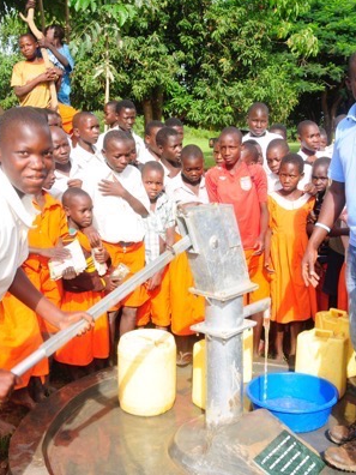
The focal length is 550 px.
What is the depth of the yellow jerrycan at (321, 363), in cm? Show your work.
Opposite edges: (340, 335), (340, 396)
True size ≈ 33.7 cm
Size in the image = 396 - 335 = 61 px
Depth = focal length * true size / size in the image = 550 * 33.7 / 61 = 303.9 cm
